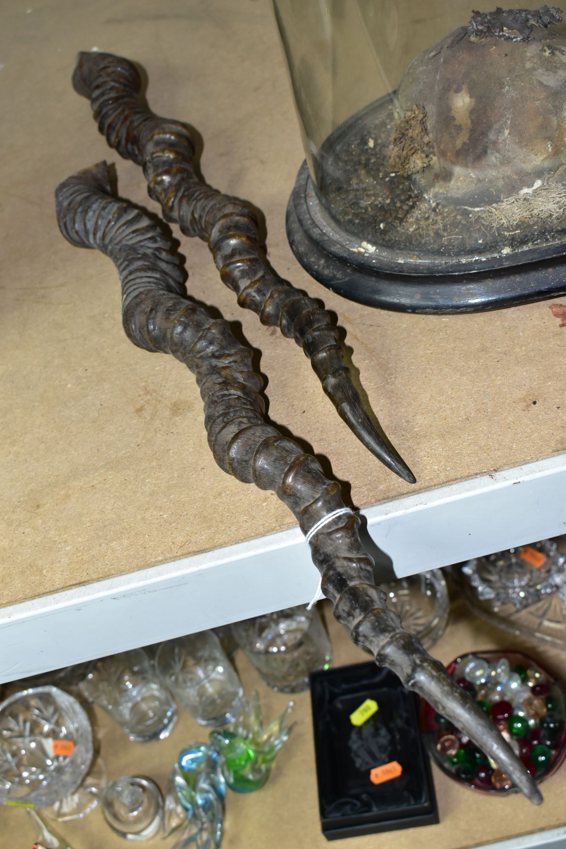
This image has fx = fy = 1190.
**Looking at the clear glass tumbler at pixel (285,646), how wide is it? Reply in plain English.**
roughly 8.9 centimeters

